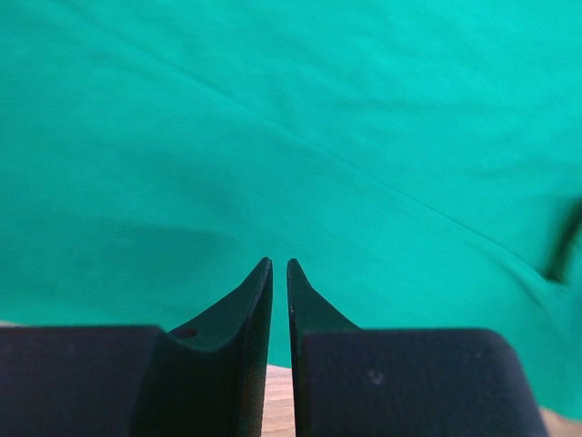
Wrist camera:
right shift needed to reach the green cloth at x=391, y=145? Yes
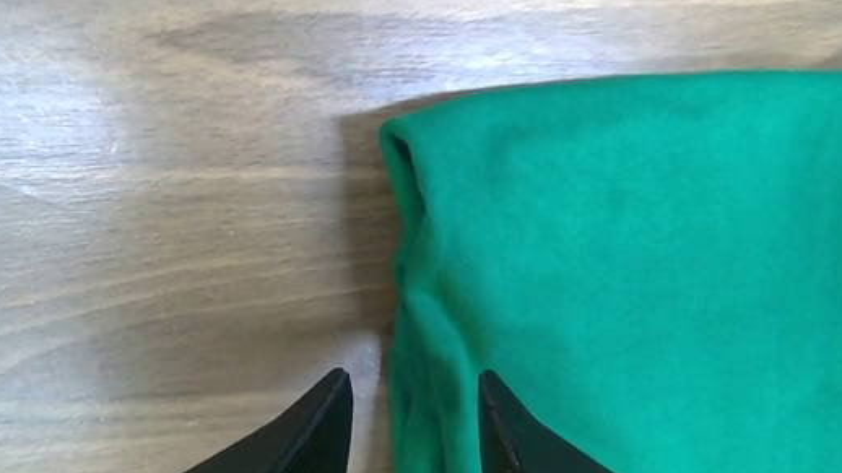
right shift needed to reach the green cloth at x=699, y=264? Yes
